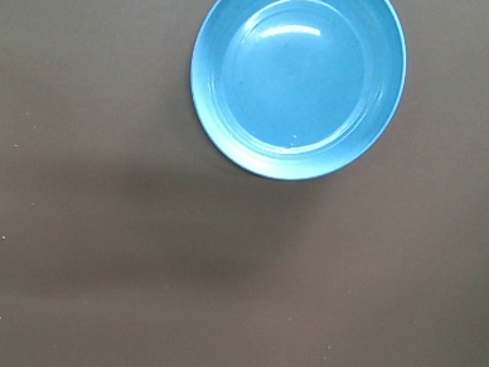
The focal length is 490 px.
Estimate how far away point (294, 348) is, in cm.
57.7
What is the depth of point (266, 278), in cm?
54.8
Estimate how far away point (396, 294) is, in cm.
55.0
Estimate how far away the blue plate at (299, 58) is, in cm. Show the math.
Physical size ≈ 19.6 cm
Opposite edges: (192, 68), (405, 68)
Apparent size = 405 - 192 = 213 px
Depth = focal length · physical size / apparent size = 490 · 19.6 / 213 = 45.1 cm
